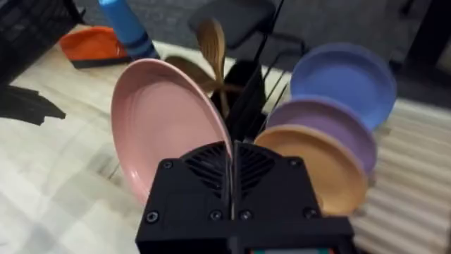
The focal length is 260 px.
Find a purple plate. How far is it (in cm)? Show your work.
Position in the image: (331, 127)
Edge pixels: (281, 105), (376, 150)
Apparent span = √((376 - 281)² + (150 - 105)²) = 105 px
True span ≈ 15.0 cm
Distance = focal length × true span / apparent span = 260 × 15.0 / 105 = 37.1 cm
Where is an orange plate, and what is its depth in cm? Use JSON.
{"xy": [324, 166], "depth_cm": 38.5}
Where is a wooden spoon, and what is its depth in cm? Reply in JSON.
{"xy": [211, 49], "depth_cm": 45.9}
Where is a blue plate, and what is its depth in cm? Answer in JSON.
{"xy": [346, 77], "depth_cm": 45.2}
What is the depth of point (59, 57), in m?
0.88
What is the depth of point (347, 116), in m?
0.36
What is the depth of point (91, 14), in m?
2.73
